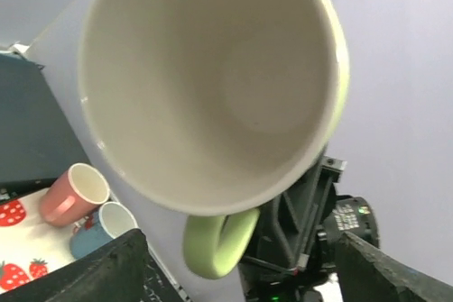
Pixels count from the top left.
**If the handle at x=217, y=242 and the blue mug at x=110, y=223 swapped places, would the handle look smaller to the camera afterward?
(A) no
(B) yes**
(B) yes

**If the true camera distance of the blue mug at x=110, y=223 were mistakenly recorded as the distance of the handle, would the recorded value for the handle be too high or too low?
(A) too high
(B) too low**
(A) too high

**Where should a text box go to avoid covering the blue mug at x=110, y=223, right or left?
(A) left
(B) right**
(B) right

**Seen from the camera, in which direction would pushing the handle sideways never bring it nearer to the blue mug at x=110, y=223: right or left?
(A) left
(B) right**
(B) right

**If the column index for the pink mug at x=78, y=192 were accidentally copied from the handle, would it be too large or too small, with columns numbered left to right?
(A) too large
(B) too small**
(A) too large

